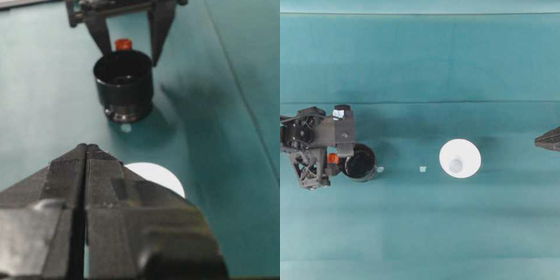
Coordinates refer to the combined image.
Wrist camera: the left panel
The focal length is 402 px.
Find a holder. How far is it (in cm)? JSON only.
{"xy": [123, 85], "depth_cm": 45.3}
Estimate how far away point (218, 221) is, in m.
0.393
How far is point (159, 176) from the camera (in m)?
0.364
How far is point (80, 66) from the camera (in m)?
0.604
